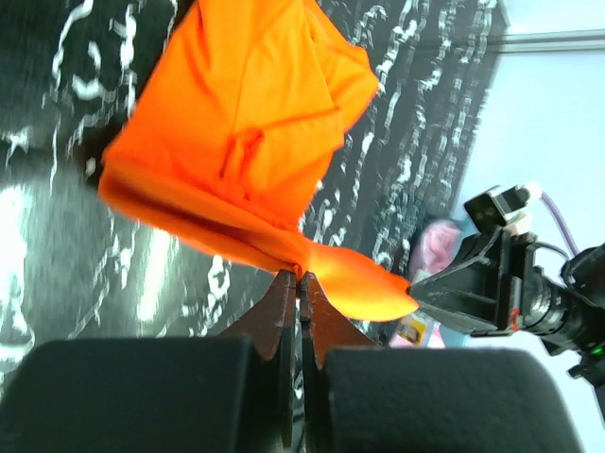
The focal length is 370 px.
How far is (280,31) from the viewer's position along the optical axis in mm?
304

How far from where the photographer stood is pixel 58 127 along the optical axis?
0.722ft

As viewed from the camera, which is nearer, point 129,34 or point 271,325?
point 271,325

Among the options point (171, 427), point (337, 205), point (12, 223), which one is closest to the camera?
point (171, 427)

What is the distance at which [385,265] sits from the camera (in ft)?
1.97

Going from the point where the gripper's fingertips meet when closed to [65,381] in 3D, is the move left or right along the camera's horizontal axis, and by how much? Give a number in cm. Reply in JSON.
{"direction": "left", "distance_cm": 1.8}

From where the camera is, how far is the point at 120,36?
0.23 meters

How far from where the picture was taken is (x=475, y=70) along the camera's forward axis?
66.9 cm

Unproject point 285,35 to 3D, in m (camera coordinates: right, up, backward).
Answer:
(-0.016, 0.164, -0.308)

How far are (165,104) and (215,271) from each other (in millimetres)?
152

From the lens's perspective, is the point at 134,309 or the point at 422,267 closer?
the point at 134,309

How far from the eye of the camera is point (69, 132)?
22.5 centimetres

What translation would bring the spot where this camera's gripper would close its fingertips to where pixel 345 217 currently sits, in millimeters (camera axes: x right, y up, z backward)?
(55, 35, -327)

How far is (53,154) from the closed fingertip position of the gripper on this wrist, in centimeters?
18.0

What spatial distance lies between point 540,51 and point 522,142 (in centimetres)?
18.4

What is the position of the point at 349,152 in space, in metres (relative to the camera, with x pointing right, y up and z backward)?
(0.055, 0.094, -0.445)

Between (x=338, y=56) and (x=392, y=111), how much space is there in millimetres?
160

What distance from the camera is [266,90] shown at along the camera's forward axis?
31.5 cm

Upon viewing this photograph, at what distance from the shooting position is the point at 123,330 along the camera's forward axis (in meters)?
0.29

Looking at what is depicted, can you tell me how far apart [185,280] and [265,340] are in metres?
0.26

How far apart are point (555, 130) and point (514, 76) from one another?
0.479 feet

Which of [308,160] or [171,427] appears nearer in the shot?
[171,427]

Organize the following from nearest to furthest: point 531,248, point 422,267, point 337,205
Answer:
point 531,248 < point 337,205 < point 422,267

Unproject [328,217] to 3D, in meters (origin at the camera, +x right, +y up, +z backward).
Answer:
(0.030, 0.015, -0.449)

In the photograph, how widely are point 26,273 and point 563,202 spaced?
82.1 centimetres

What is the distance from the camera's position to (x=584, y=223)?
67.3cm

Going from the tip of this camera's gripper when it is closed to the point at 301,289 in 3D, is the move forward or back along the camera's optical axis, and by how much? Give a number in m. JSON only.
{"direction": "back", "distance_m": 0.029}
